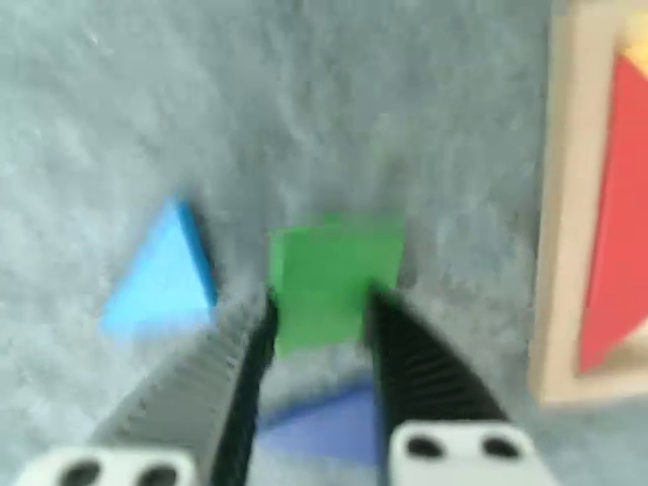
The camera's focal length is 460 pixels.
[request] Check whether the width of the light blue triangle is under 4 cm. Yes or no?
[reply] yes
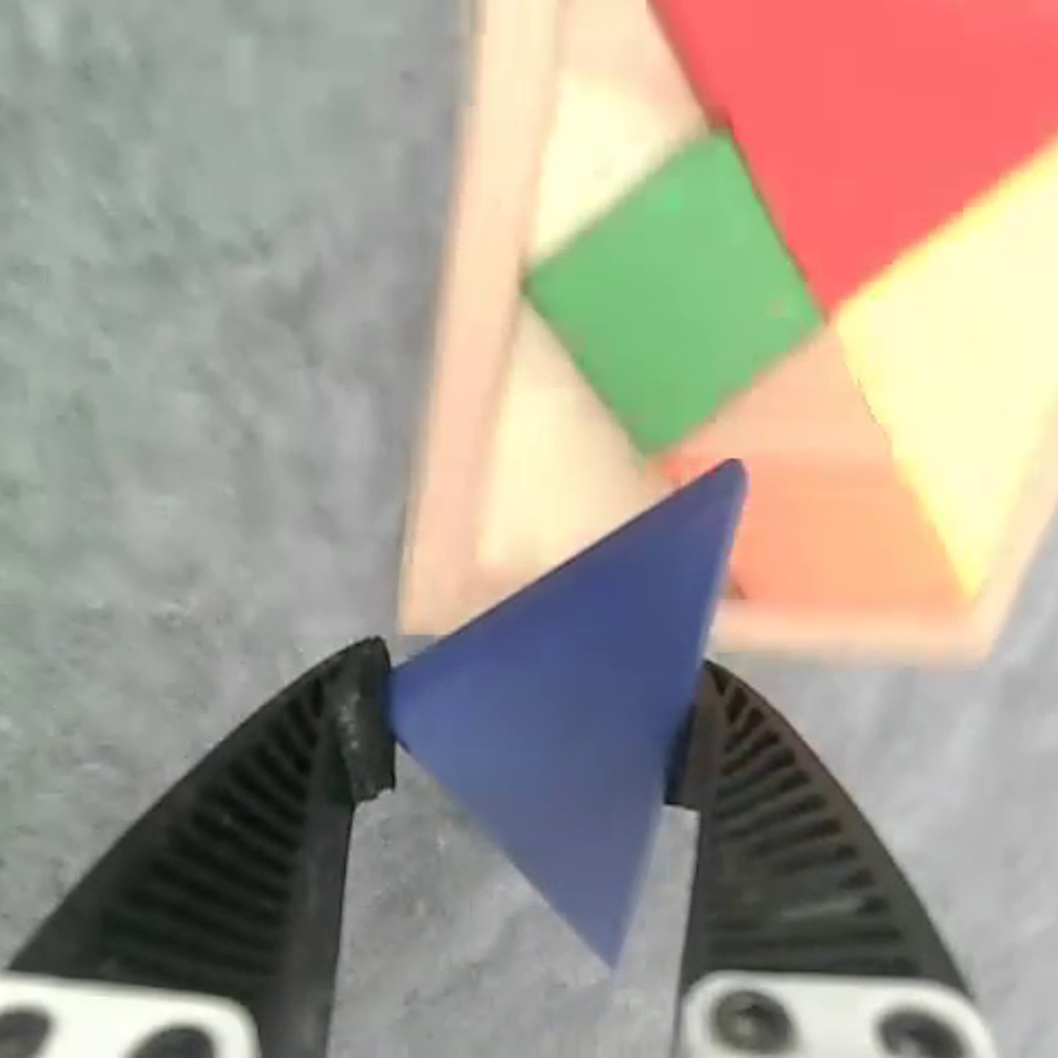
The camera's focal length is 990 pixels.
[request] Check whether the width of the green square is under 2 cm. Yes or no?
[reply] no
